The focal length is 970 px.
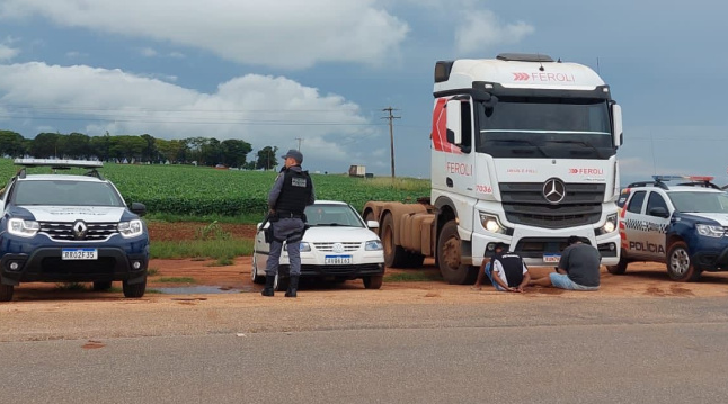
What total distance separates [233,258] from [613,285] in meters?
10.2

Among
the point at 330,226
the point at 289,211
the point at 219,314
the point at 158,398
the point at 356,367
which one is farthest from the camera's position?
the point at 330,226

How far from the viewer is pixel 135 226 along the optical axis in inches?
501

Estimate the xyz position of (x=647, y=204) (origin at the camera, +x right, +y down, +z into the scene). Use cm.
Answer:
(545, 4, 1842)

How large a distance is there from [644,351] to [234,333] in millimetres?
3842

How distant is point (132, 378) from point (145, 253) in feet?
19.2

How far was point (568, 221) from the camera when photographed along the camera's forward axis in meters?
15.2

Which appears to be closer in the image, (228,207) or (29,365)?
(29,365)

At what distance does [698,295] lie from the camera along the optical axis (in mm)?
14405

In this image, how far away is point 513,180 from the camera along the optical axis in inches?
581

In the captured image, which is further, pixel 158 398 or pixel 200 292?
pixel 200 292

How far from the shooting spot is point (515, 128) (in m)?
14.9

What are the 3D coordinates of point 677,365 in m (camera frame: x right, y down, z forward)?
(2.68, 1.40, 8.16)

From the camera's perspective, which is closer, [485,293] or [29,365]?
[29,365]

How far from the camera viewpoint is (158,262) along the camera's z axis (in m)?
22.2

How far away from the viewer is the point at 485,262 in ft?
48.4

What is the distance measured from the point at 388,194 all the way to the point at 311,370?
5004cm

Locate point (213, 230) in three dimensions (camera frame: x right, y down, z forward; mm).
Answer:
(-4954, 930, 31953)

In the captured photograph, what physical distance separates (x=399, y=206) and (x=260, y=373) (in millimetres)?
12066

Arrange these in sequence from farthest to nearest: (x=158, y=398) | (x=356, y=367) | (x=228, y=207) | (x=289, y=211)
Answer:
(x=228, y=207) > (x=289, y=211) > (x=356, y=367) > (x=158, y=398)

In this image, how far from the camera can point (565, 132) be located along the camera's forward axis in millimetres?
14977

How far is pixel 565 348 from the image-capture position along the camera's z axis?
29.2ft

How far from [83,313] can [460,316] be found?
4.11 m
